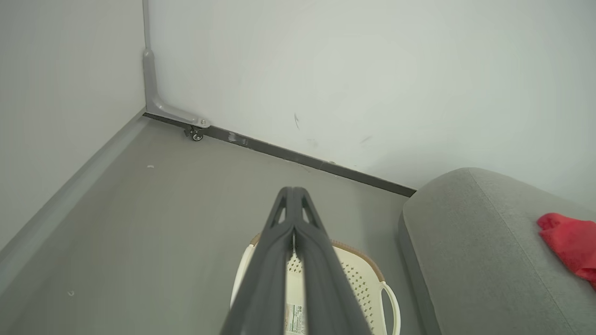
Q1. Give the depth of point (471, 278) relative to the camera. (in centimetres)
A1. Seen from the camera, point (471, 278) lies at a depth of 47.4 centimetres.

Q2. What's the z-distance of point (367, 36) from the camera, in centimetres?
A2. Point (367, 36) lies at roughly 64.4 centimetres from the camera.

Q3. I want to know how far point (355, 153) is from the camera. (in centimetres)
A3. Point (355, 153) has a depth from the camera of 91.2 centimetres.

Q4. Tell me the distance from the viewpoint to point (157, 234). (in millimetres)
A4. Along the camera's viewing axis, point (157, 234) is 562 millimetres out.

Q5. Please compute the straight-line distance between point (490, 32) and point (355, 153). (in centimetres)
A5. As the crow flies, point (490, 32) to point (355, 153) is 53.3 centimetres.

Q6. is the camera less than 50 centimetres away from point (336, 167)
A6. Nope.

